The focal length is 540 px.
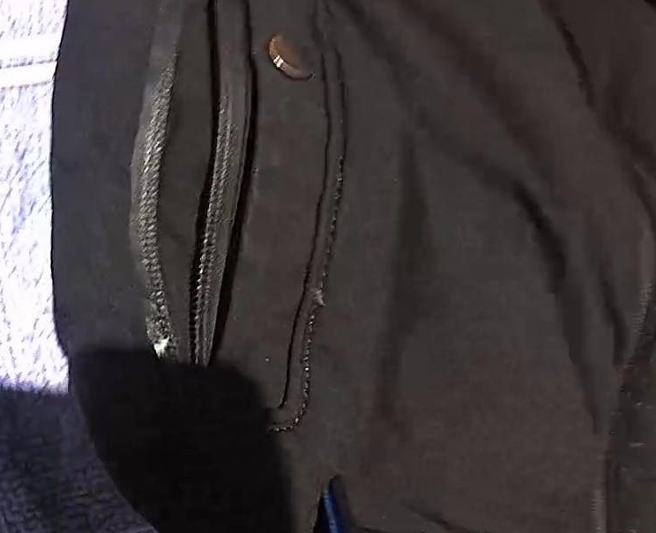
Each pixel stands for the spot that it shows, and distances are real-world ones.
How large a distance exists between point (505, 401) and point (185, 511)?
0.10 m

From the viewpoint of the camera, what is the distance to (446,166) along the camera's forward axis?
0.16 meters

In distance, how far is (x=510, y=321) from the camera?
15.5 centimetres

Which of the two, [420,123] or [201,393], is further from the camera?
[420,123]

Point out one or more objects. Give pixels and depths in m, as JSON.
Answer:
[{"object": "black jacket", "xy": [450, 217], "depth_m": 0.157}]

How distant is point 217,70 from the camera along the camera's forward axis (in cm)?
12.0

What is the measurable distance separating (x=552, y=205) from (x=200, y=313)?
0.388 ft

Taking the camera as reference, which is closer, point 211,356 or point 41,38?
point 211,356

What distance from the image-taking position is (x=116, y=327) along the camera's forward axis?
0.349 feet

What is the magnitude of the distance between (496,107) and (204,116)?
4.00 inches

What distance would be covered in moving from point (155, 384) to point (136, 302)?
0.057 ft

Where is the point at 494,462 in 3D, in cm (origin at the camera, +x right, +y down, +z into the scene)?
(5.2, 5.7, 15.1)

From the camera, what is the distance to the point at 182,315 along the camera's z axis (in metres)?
0.11

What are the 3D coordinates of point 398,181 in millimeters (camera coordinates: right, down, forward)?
(19, -24, 147)

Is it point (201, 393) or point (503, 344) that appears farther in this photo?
point (503, 344)

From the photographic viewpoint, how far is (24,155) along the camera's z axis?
0.15 meters

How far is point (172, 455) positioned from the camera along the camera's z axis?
0.10 m

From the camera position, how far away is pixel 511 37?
0.621ft
